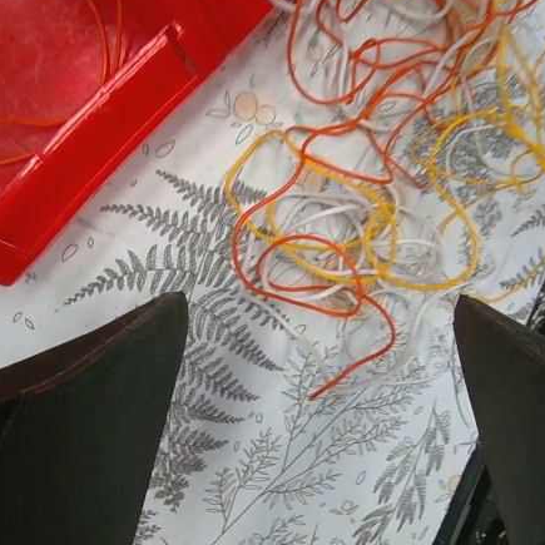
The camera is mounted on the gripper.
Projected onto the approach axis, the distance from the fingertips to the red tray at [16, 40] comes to 0.104 meters.
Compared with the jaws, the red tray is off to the left.
